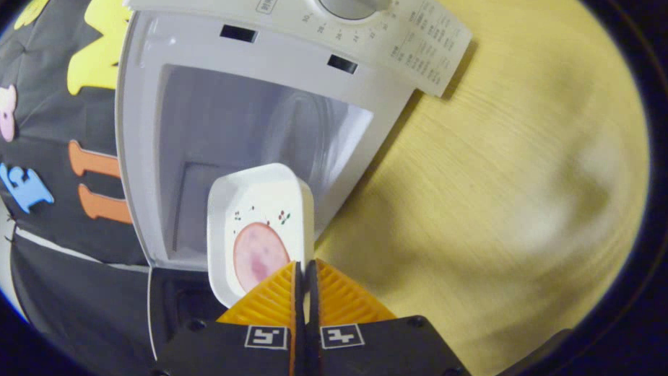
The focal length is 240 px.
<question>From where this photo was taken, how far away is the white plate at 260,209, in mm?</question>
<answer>Approx. 196 mm.</answer>
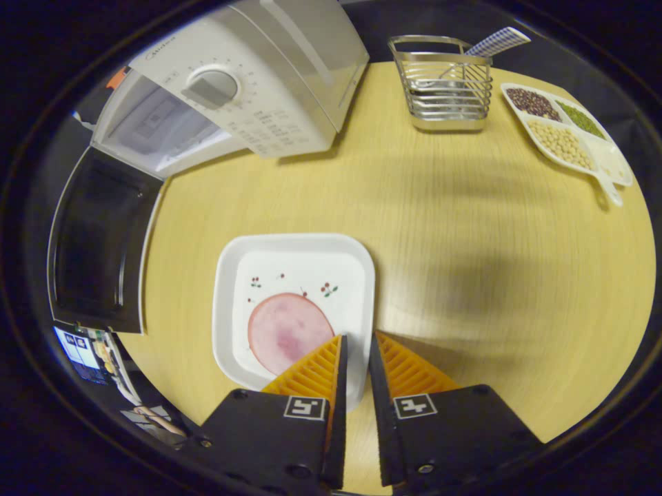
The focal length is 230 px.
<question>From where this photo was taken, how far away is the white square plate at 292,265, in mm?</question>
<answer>Approx. 182 mm.</answer>
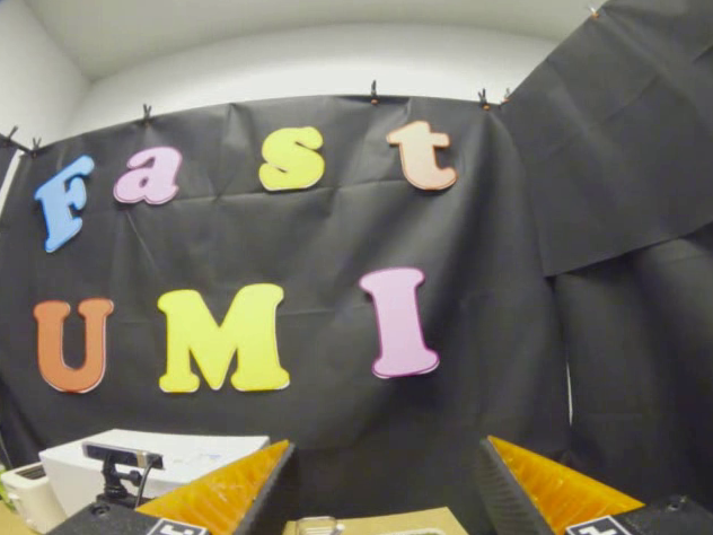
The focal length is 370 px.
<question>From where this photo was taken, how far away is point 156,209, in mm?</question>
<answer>Approx. 936 mm.</answer>
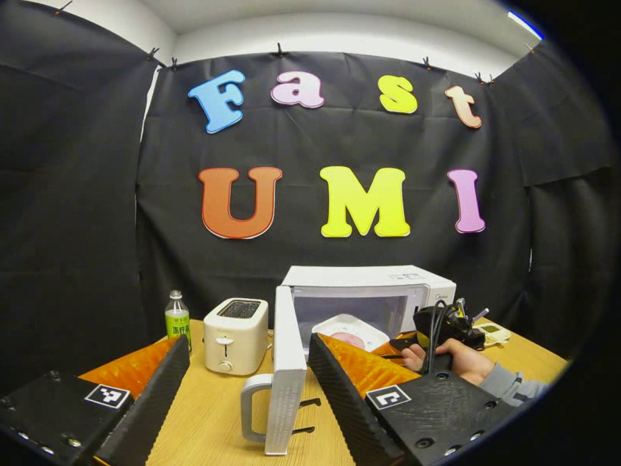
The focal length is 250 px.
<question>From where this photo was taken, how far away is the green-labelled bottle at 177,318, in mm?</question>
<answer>Approx. 479 mm.</answer>
